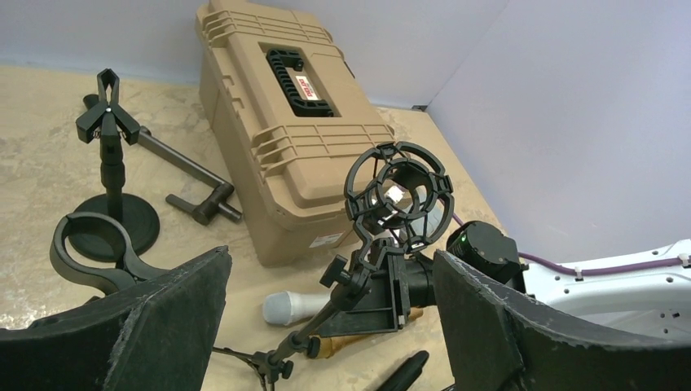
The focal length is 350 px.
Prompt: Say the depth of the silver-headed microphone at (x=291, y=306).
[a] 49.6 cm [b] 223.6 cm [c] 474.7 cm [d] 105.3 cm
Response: a

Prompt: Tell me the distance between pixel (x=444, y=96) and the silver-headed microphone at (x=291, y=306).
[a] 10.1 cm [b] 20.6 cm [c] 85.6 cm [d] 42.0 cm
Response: c

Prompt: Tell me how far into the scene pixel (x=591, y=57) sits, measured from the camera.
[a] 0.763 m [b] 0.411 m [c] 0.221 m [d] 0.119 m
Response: a

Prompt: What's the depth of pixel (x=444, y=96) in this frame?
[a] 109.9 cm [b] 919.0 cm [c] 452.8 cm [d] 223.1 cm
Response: a

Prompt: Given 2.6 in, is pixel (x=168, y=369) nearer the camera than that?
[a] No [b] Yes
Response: a

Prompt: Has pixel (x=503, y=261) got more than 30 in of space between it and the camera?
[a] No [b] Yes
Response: a

